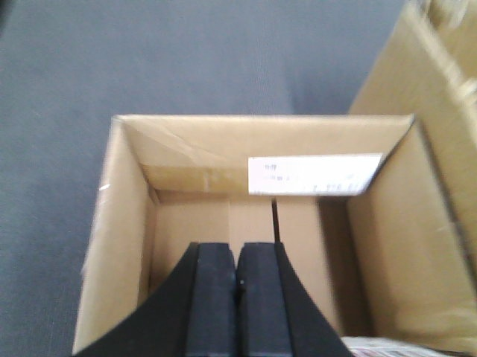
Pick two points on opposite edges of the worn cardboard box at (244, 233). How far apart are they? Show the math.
Physical size: about 21.2 cm
Edges: (92, 233), (458, 233)
Size in pixels = 458 - 92 = 366 px
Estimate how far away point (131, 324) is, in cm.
7.1
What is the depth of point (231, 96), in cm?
48.3
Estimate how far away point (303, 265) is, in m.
0.335
